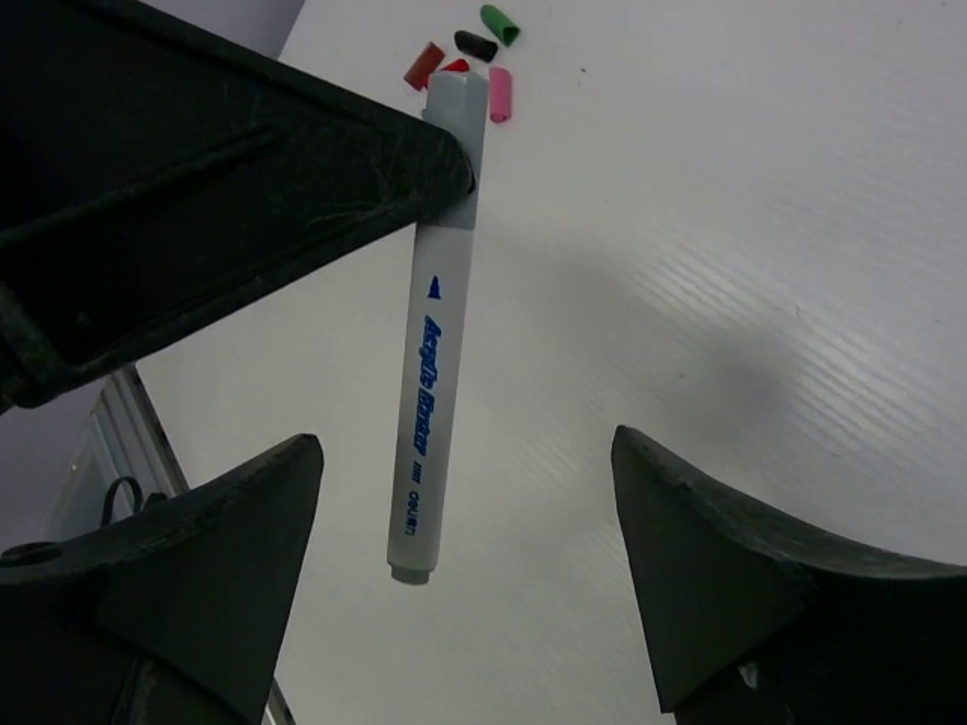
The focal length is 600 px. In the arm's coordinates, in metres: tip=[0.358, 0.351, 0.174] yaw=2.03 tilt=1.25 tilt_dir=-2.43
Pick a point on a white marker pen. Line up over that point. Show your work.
White marker pen: pixel (458, 94)
Going straight down, the gripper lands at: (465, 444)
Offset right in the picture ~ 0.034 m
Offset up in the picture ~ 0.059 m
Picture right, in the arm's axes = (cos(yaw), sin(yaw)) = (cos(2.03), sin(2.03)) = (-0.443, 0.896)
Picture up, in the arm's axes = (-sin(yaw), cos(yaw)) = (-0.896, -0.443)
Move = offset right * picture right + offset up * picture up = 0.034 * (-0.443, 0.896) + 0.059 * (-0.896, -0.443) = (-0.068, 0.004) m
Goal = tip + move = (0.358, 0.351) + (-0.068, 0.004) = (0.290, 0.355) m
Distance to move = sqrt((-0.068)**2 + 0.004**2) = 0.068 m
Lined up before the move (within 0.02 m)? 0.068 >= 0.02, so no
